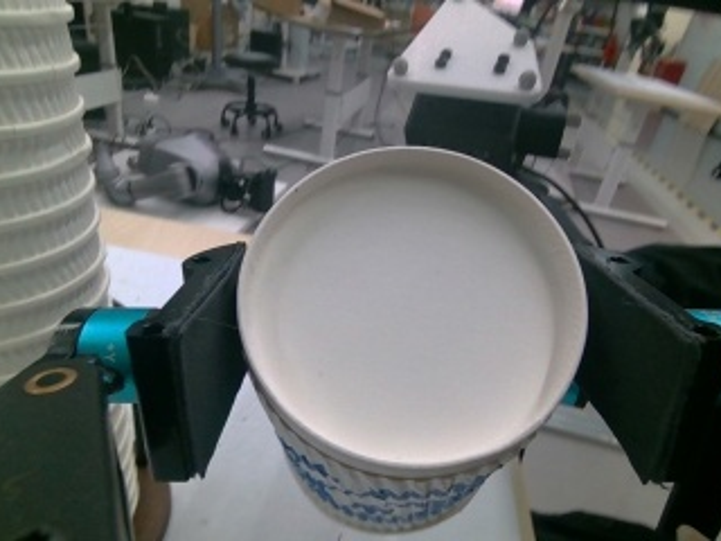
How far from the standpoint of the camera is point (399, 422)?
0.077 m

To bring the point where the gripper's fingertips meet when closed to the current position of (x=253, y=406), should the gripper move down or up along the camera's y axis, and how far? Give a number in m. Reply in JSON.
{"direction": "down", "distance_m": 0.096}

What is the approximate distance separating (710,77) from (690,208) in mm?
948

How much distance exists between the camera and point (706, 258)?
0.312 metres

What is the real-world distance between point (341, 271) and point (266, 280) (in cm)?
1.3

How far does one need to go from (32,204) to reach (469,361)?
5.92 inches

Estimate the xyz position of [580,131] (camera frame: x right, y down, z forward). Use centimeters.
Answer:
(151.3, -95.4, 335.4)

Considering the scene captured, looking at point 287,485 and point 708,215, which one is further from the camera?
point 708,215

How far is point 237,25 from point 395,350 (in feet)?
15.220

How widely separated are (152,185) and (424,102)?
77.81 inches

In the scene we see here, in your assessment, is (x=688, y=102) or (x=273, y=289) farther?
(x=688, y=102)

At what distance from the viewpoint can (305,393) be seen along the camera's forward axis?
0.079 m

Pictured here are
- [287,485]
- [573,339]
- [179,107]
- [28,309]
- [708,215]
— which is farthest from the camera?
[179,107]

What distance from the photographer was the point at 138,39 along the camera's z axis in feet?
12.074

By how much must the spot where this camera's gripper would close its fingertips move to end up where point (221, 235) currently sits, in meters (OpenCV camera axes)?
(-0.186, -0.052, 0.510)

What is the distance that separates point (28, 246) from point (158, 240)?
44.7 centimetres

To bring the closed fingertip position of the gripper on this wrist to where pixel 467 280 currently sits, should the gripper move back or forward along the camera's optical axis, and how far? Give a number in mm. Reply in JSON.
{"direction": "back", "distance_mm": 26}

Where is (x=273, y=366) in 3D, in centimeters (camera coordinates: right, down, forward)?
(-1.4, 1.6, 8.1)

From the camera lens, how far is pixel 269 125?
315.8cm

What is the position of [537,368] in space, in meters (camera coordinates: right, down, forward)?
(0.029, 0.016, 0.081)

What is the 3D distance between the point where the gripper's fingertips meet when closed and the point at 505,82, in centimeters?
9.7

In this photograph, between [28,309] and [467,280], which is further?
[28,309]

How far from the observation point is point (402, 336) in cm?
8.3

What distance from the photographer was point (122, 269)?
0.507 meters

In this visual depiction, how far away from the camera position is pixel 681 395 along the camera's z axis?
68mm

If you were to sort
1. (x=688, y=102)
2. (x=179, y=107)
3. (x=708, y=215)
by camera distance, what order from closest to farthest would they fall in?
(x=688, y=102), (x=708, y=215), (x=179, y=107)

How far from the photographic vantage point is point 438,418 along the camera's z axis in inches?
3.03
